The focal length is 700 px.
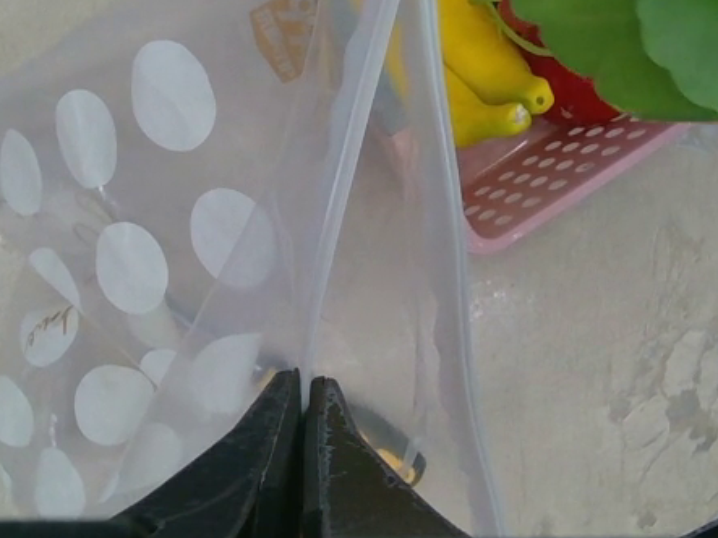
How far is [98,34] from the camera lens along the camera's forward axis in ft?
1.017

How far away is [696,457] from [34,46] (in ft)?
1.462

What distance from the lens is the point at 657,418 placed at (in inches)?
17.15

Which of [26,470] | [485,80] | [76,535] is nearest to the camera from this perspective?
[76,535]

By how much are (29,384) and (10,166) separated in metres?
0.102

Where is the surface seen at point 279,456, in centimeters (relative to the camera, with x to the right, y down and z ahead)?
(-1.1, 2.6, 9.7)

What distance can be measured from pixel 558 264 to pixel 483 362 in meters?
0.069

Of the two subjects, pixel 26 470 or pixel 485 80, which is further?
pixel 26 470

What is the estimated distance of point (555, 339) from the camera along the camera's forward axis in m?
0.407

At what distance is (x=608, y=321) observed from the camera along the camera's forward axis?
41.5 cm

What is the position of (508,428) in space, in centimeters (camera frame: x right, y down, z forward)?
(8.6, 9.3, 40.9)

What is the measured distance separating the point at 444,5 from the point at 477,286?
152 mm

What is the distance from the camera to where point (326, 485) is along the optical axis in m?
0.086

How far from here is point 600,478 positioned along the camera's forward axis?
432mm

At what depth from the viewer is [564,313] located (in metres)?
0.406

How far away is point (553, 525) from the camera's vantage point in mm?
429

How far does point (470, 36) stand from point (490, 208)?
75 millimetres

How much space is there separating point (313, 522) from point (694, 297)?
410mm

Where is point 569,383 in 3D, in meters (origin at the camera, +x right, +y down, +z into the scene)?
(0.124, 0.067, 0.415)

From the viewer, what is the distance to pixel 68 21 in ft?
1.027

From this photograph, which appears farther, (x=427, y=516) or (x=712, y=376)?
(x=712, y=376)

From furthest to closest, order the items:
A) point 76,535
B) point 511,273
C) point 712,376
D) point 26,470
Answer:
point 712,376 > point 511,273 > point 26,470 > point 76,535

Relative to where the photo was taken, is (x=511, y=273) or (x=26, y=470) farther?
(x=511, y=273)
